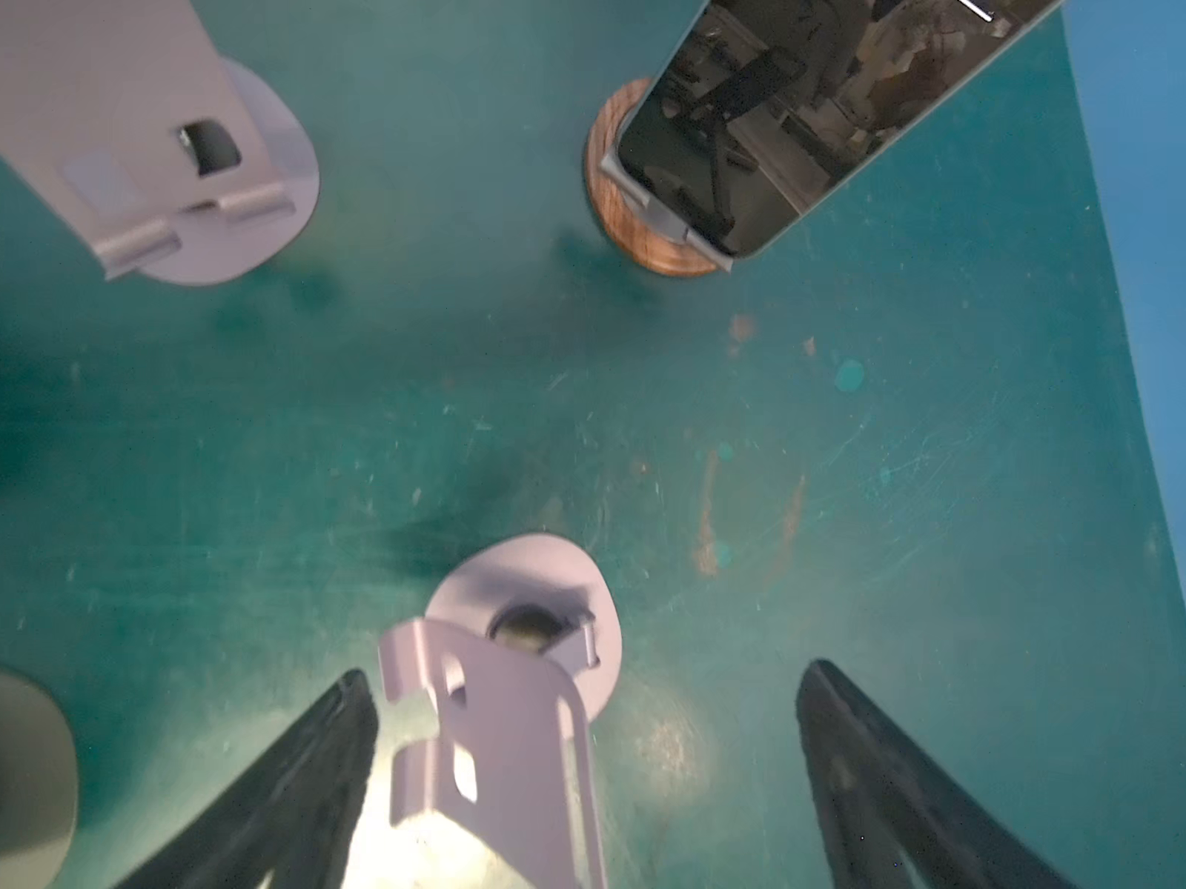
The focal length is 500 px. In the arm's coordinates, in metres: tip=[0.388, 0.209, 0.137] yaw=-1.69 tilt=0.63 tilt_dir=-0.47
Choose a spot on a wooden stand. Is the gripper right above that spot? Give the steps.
Wooden stand: pixel (631, 230)
Spot straight below the gripper: (502, 573)
Error right in the image ≈ 0.055 m
Error up in the image ≈ 0.143 m
Image right, in the arm's axes = (cos(yaw), sin(yaw)) = (cos(-1.69), sin(-1.69)) = (-0.119, -0.993)
Image up, in the arm's axes = (-sin(yaw), cos(yaw)) = (0.993, -0.119)
Move = error right × image right + error up × image up = 0.055 × (-0.119, -0.993) + 0.143 × (0.993, -0.119) = (0.135, -0.072) m
Target = tip + move = (0.388, 0.209) + (0.135, -0.072) = (0.523, 0.137) m
Length of the move = √(0.135² + (-0.072)²) = 0.153 m
Lined up (within 0.02 m)? 0.153 ≥ 0.02, so no
